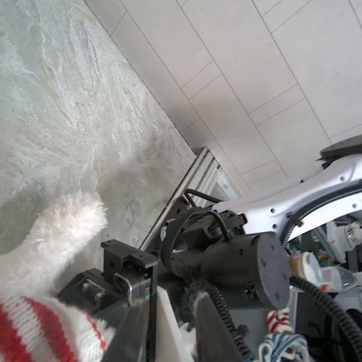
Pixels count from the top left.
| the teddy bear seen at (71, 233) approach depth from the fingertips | 0.09 m |
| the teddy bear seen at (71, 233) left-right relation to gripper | Left |
